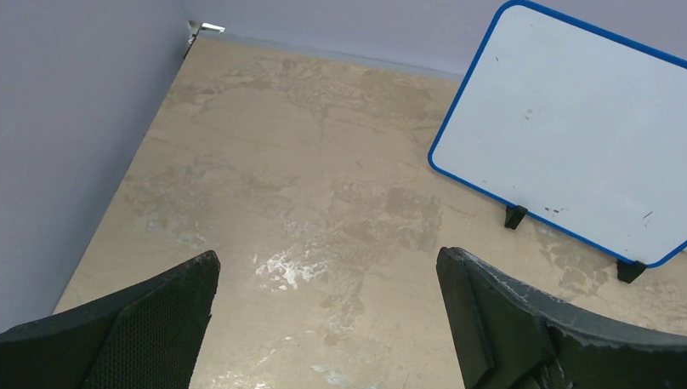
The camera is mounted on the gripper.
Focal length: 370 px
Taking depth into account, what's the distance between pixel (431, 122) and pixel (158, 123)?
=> 37.7cm
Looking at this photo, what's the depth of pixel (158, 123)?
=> 49.0cm
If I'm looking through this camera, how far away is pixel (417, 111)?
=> 53.9cm
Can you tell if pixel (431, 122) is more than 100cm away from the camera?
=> No
